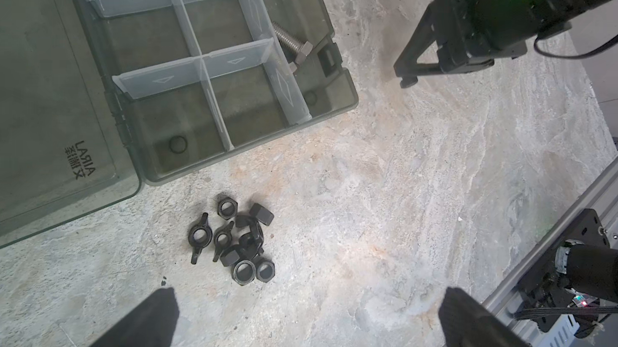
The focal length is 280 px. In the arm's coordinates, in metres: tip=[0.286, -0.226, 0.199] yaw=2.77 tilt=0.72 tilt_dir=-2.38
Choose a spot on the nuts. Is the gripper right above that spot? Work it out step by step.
Nuts: pixel (230, 258)
Spot straight below the gripper: (237, 230)
Offset right in the image ≈ -0.006 m
Offset up in the image ≈ -0.020 m
Image right, in the arm's axes = (cos(yaw), sin(yaw)) = (cos(2.77), sin(2.77)) = (-0.932, 0.363)
Image up, in the arm's axes = (-sin(yaw), cos(yaw)) = (-0.363, -0.932)
Move = offset right × image right + offset up × image up = -0.006 × (-0.932, 0.363) + (-0.020) × (-0.363, -0.932) = (0.013, 0.016) m
Target = tip + move = (0.286, -0.226) + (0.013, 0.016) = (0.299, -0.210) m
Distance to move = √(0.013² + 0.016²) = 0.021 m
Lined up (within 0.02 m)? 0.021 ≥ 0.02, so no
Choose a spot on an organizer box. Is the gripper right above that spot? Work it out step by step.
Organizer box: pixel (136, 42)
Spot straight below the gripper: (237, 230)
Offset right in the image ≈ -0.096 m
Offset up in the image ≈ 0.160 m
Image right, in the arm's axes = (cos(yaw), sin(yaw)) = (cos(2.77), sin(2.77)) = (-0.932, 0.363)
Image up, in the arm's axes = (-sin(yaw), cos(yaw)) = (-0.363, -0.932)
Move = offset right × image right + offset up × image up = -0.096 × (-0.932, 0.363) + 0.160 × (-0.363, -0.932) = (0.031, -0.184) m
Target = tip + move = (0.286, -0.226) + (0.031, -0.184) = (0.317, -0.410) m
Distance to move = √(0.031² + (-0.184)²) = 0.187 m
Lined up (within 0.02 m)? 0.187 ≥ 0.02, so no
